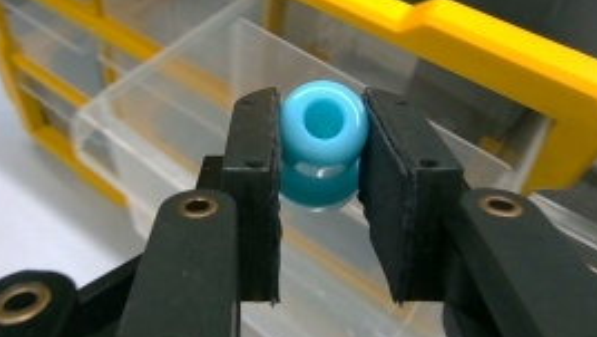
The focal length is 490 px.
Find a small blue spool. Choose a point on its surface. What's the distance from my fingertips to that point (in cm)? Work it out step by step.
Where the fingertips would meet: pixel (317, 137), depth ~ 11.2 cm
Small blue spool: pixel (324, 123), depth ~ 9.7 cm
Ahead = object depth - fingertip depth = 9.7 - 11.2 = -1.5 cm
Right of the fingertips ~ 0.0 cm
Down from the fingertips ~ -0.4 cm
Straight-line distance = sqrt(ahead**2 + right**2 + down**2) = sqrt((-1.5)**2 + 0.0**2 + (-0.4)**2) = 1.6 cm
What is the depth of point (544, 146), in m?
0.165
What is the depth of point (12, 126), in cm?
49.8
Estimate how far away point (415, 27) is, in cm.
16.9
